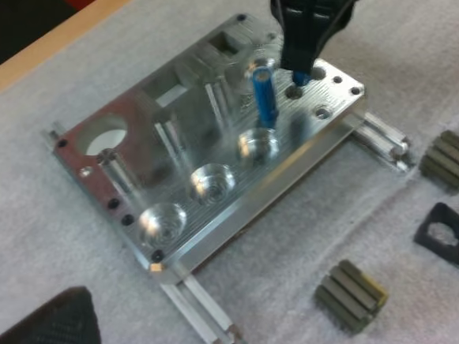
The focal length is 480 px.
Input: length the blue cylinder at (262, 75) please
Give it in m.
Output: 0.052 m
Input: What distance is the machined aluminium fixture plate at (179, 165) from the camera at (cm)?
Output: 40.6 cm
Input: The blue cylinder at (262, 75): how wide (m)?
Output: 0.016 m
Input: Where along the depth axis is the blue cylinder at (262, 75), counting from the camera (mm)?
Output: 388 mm
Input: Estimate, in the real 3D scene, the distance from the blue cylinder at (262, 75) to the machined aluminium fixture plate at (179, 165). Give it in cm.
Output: 10.2 cm
